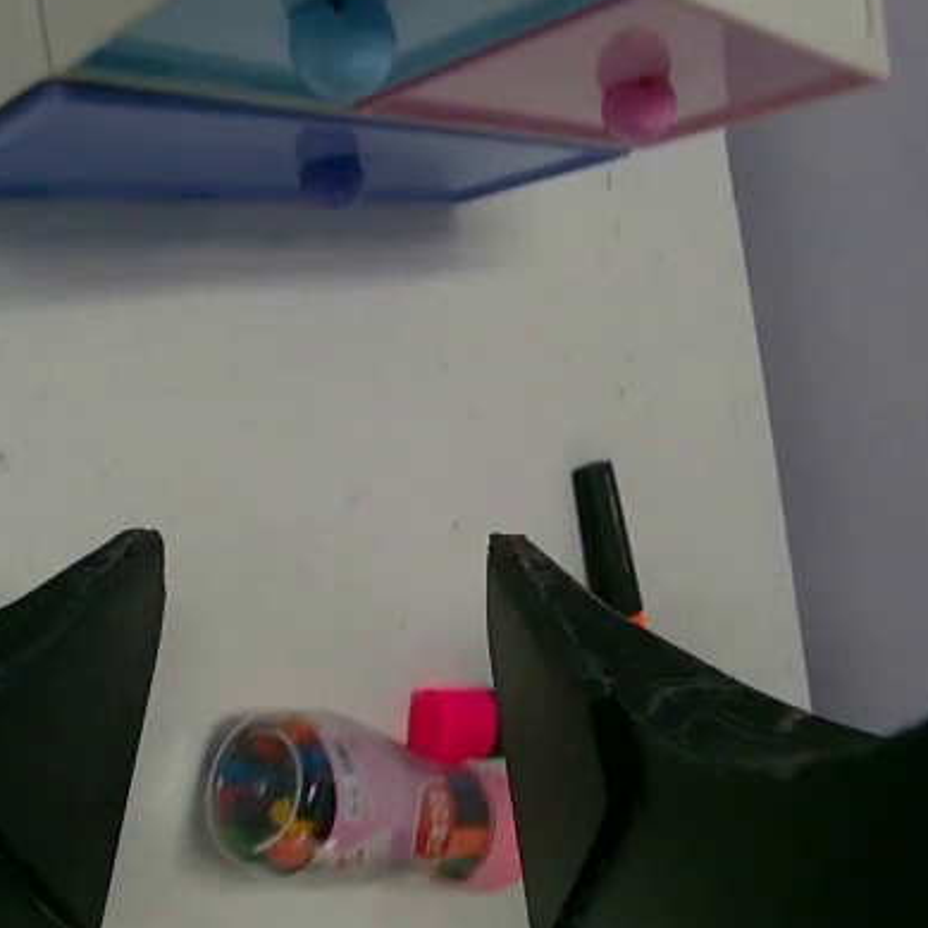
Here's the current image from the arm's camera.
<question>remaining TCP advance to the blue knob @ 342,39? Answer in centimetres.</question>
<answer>7.4 centimetres</answer>
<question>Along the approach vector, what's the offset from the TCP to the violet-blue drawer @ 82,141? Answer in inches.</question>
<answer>4.0 inches</answer>
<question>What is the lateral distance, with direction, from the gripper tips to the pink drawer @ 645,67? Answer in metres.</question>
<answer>right by 0.075 metres</answer>
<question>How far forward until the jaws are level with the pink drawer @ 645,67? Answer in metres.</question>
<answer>0.135 metres</answer>
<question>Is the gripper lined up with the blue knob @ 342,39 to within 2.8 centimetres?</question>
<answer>no</answer>
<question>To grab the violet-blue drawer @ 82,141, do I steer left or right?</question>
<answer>left</answer>
